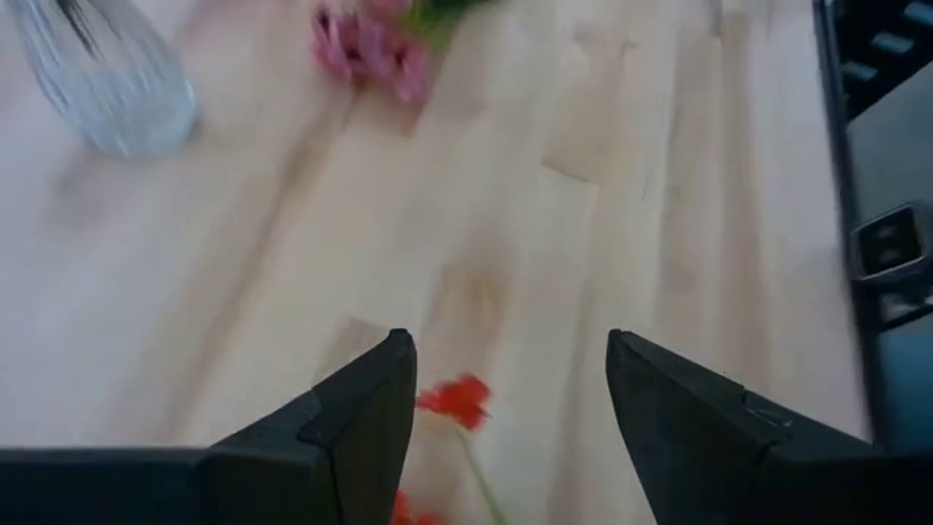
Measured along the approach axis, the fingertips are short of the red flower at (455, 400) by 113 mm.
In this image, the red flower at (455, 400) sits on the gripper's left.
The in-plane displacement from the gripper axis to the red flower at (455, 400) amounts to 18 mm to the left and 96 mm down.
